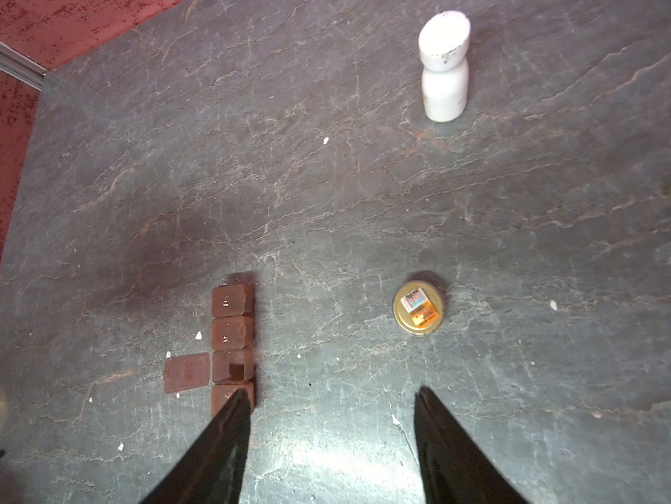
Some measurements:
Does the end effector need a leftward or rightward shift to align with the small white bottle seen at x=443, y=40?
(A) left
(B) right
B
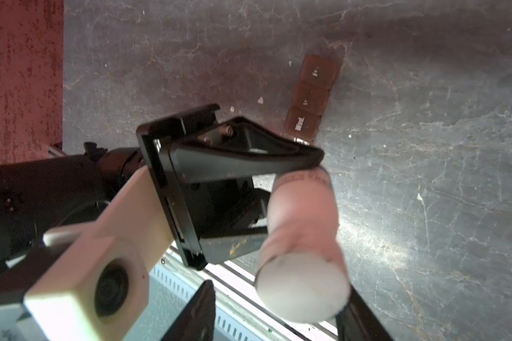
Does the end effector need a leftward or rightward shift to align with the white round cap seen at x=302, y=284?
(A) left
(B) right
B
